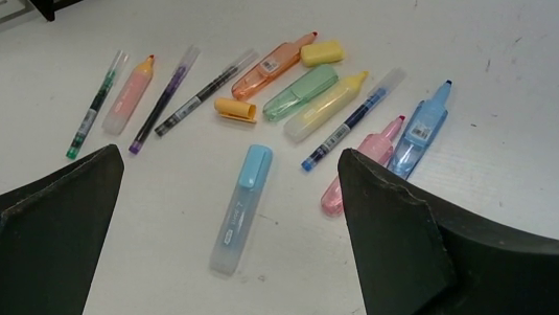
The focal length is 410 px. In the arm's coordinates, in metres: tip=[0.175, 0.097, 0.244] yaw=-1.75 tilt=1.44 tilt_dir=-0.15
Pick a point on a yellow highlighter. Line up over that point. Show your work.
Yellow highlighter: at (343, 93)
Spot straight below the gripper: (298, 271)
Error right in the image ≈ 0.055 m
Error up in the image ≈ 0.161 m
Image right, in the arm's axes = (cos(yaw), sin(yaw)) = (cos(-1.75), sin(-1.75)) = (-0.178, -0.984)
Image up, in the arm's axes = (-sin(yaw), cos(yaw)) = (0.984, -0.178)
Move = error right * image right + error up * image up = 0.055 * (-0.178, -0.984) + 0.161 * (0.984, -0.178) = (0.149, -0.083) m
New position = tip + move = (0.175, 0.097) + (0.149, -0.083) = (0.324, 0.014) m
Length of the move = sqrt(0.149^2 + (-0.083)^2) = 0.171 m
Lined up before the move (within 0.02 m)? 0.171 >= 0.02, so no
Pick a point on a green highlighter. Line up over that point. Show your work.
Green highlighter: at (320, 79)
Spot straight below the gripper: (298, 271)
Error right in the image ≈ 0.034 m
Error up in the image ≈ 0.181 m
Image right, in the arm's axes = (cos(yaw), sin(yaw)) = (cos(-1.75), sin(-1.75)) = (-0.178, -0.984)
Image up, in the arm's axes = (-sin(yaw), cos(yaw)) = (0.984, -0.178)
Move = error right * image right + error up * image up = 0.034 * (-0.178, -0.984) + 0.181 * (0.984, -0.178) = (0.172, -0.066) m
New position = tip + move = (0.175, 0.097) + (0.172, -0.066) = (0.347, 0.031) m
Length of the move = sqrt(0.172^2 + (-0.066)^2) = 0.184 m
Lined up before the move (within 0.02 m)? 0.184 >= 0.02, so no
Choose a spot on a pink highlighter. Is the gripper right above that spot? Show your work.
Pink highlighter: at (375, 147)
Spot straight below the gripper: (298, 271)
Error right in the image ≈ 0.077 m
Error up in the image ≈ 0.101 m
Image right, in the arm's axes = (cos(yaw), sin(yaw)) = (cos(-1.75), sin(-1.75)) = (-0.178, -0.984)
Image up, in the arm's axes = (-sin(yaw), cos(yaw)) = (0.984, -0.178)
Move = error right * image right + error up * image up = 0.077 * (-0.178, -0.984) + 0.101 * (0.984, -0.178) = (0.086, -0.094) m
New position = tip + move = (0.175, 0.097) + (0.086, -0.094) = (0.261, 0.003) m
Length of the move = sqrt(0.086^2 + (-0.094)^2) = 0.127 m
Lined up (within 0.02 m)? 0.127 >= 0.02, so no
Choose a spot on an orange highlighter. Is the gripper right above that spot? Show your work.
Orange highlighter: at (284, 57)
Spot straight below the gripper: (298, 271)
Error right in the image ≈ 0.000 m
Error up in the image ≈ 0.214 m
Image right, in the arm's axes = (cos(yaw), sin(yaw)) = (cos(-1.75), sin(-1.75)) = (-0.178, -0.984)
Image up, in the arm's axes = (-sin(yaw), cos(yaw)) = (0.984, -0.178)
Move = error right * image right + error up * image up = 0.000 * (-0.178, -0.984) + 0.214 * (0.984, -0.178) = (0.211, -0.038) m
New position = tip + move = (0.175, 0.097) + (0.211, -0.038) = (0.386, 0.059) m
Length of the move = sqrt(0.211^2 + (-0.038)^2) = 0.214 m
Lined up (within 0.02 m)? 0.214 >= 0.02, so no
